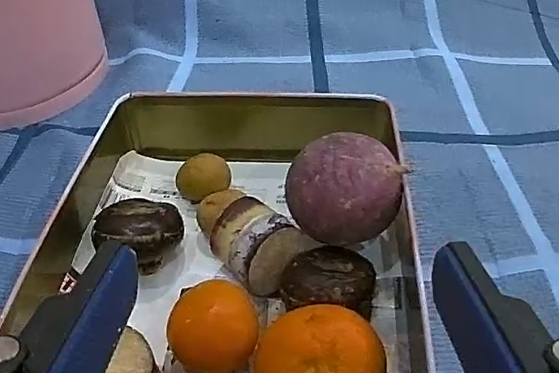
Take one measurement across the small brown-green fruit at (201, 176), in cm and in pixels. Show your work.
True size ~ 3.0 cm
Edge pixels: (176, 188), (228, 164)
Size in pixels = sqrt((228 - 176)**2 + (188 - 164)**2) = 57 px
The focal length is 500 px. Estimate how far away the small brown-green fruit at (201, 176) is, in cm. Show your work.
Distance = focal length * true size / size in pixels = 500 * 3.0 / 57 = 26.3 cm
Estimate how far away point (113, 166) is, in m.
0.260
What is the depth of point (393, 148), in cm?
23.5
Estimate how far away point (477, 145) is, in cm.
29.7
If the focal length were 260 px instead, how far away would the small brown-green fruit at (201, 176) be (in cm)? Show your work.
Distance = focal length * true size / size in pixels = 260 * 3.0 / 57 = 13.7 cm
